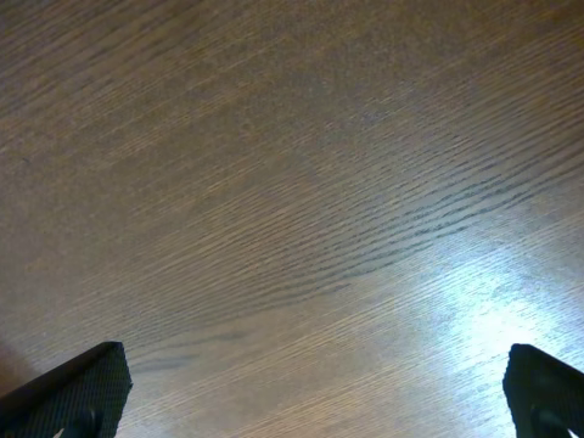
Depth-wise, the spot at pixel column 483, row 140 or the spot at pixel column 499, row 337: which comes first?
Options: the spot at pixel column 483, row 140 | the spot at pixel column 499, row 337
the spot at pixel column 483, row 140

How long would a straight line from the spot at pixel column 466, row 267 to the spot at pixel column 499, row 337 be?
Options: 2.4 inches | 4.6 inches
2.4 inches

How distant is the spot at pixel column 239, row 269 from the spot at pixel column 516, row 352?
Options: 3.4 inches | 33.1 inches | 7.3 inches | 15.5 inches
7.3 inches

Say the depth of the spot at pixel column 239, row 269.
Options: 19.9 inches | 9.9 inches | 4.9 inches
9.9 inches

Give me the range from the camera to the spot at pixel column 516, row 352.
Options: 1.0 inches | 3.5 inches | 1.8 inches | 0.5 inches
3.5 inches

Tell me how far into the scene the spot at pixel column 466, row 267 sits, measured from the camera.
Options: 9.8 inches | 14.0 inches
9.8 inches

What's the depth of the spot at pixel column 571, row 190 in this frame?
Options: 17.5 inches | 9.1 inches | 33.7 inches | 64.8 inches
9.1 inches

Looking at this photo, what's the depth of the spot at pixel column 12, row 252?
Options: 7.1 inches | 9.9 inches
9.9 inches

